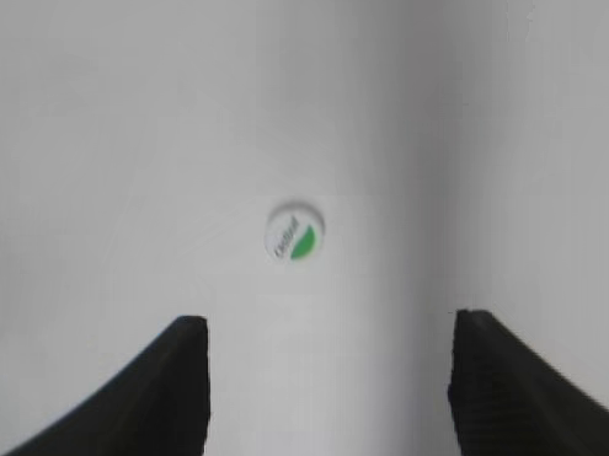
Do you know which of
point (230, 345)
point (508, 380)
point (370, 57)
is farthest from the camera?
point (230, 345)

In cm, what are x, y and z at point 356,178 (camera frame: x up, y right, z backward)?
(2.6, 2.7, -31.5)

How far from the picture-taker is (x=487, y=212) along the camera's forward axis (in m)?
0.314

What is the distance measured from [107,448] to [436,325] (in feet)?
0.891

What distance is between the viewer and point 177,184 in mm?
321

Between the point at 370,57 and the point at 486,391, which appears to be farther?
the point at 370,57

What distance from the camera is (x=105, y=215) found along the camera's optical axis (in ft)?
1.073

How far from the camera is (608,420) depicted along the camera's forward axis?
78 mm

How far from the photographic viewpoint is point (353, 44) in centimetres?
30.1

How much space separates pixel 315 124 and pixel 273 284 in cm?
8.9

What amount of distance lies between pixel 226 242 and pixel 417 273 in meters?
0.104

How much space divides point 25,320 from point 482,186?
258mm

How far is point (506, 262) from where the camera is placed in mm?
319

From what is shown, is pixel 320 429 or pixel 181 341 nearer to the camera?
pixel 181 341

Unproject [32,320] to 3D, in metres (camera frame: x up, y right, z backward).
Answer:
(-0.051, -0.148, -0.341)

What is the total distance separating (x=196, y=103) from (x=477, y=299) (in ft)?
0.595

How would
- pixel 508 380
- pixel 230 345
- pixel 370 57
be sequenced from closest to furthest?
pixel 508 380
pixel 370 57
pixel 230 345

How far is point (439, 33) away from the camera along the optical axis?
297 millimetres

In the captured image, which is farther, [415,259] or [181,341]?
[415,259]

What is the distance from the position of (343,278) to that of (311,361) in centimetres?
5.2

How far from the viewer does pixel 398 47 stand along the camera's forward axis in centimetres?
30.0

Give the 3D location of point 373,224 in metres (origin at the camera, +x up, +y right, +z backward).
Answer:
(0.002, 0.037, -0.319)

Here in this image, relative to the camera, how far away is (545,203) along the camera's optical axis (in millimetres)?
311
